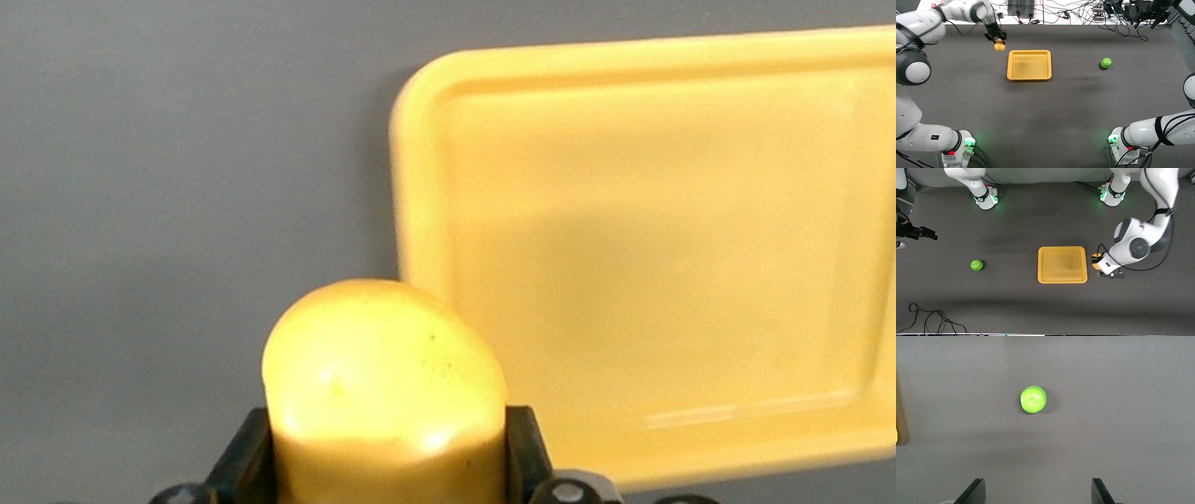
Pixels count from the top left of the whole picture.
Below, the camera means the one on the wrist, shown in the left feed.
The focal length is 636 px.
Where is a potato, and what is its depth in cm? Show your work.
Location: (379, 374)
Edges: (273, 448), (505, 444)
Apparent span = √((505 − 273)² + (448 − 444)²) = 232 px
Actual span ≈ 5.2 cm
Depth = focal length × actual span / apparent span = 636 × 5.2 / 232 = 14.3 cm
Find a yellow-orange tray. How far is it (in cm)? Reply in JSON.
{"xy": [415, 153], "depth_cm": 31.4}
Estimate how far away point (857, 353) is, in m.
0.402
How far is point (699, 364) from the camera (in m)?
0.390
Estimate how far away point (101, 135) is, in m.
0.320
